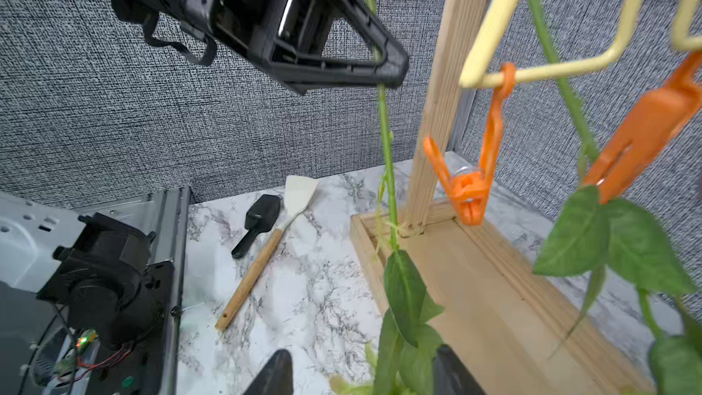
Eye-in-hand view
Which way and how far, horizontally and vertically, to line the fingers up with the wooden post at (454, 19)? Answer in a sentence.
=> Before approaching the wooden post at (454, 19), the arm must first move 0.105 meters right and 0.141 meters up.
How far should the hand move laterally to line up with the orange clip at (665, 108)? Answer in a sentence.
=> To be in line with the orange clip at (665, 108), the fingertips should slide 0.117 meters right.
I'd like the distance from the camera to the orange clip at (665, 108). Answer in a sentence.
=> The orange clip at (665, 108) appears at a camera distance of 0.101 meters.
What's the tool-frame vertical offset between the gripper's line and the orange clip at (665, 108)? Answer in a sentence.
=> To line the gripper up with the orange clip at (665, 108) in its own frame, it must move 0.077 meters up.
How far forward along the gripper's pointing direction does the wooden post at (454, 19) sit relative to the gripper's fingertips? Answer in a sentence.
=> The forward offset of the wooden post at (454, 19) from the gripper's fingertips along the gripper's axis is 0.300 meters.
